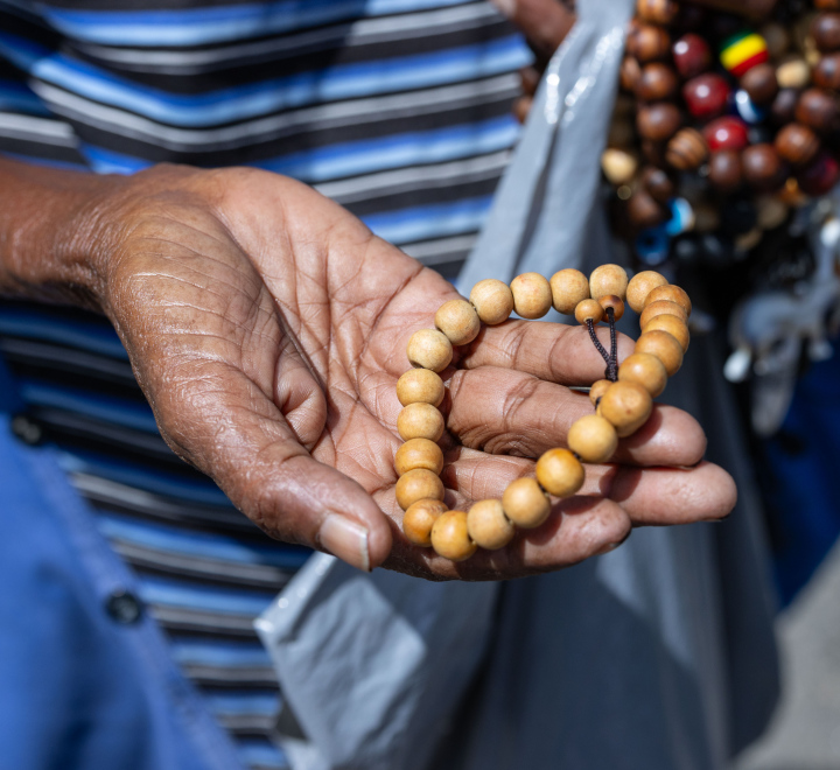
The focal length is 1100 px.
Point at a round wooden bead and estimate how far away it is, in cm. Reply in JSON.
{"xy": [644, 371], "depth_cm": 21.5}
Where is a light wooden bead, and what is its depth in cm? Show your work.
Position in the image: (625, 407)
Edges: (618, 436), (631, 383)
Size in the image = √((631 - 618)² + (436 - 383)²) = 55 px
Actual size ≈ 1.0 cm
Distance = focal length · actual size / size in the image = 1100 · 1.0 / 55 = 20.0 cm
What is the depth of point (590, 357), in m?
0.229
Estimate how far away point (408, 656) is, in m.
0.295
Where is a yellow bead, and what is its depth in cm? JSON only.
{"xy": [489, 525], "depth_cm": 20.7}
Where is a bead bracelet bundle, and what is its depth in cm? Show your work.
Position in the image: (583, 435)
Edges: (404, 517), (663, 279)
Size in the image = √((663 - 404)² + (517 - 279)²) = 352 px
Actual size ≈ 7.1 cm
Distance = focal length · actual size / size in the image = 1100 · 7.1 / 352 = 22.2 cm
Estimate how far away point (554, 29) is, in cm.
28.7
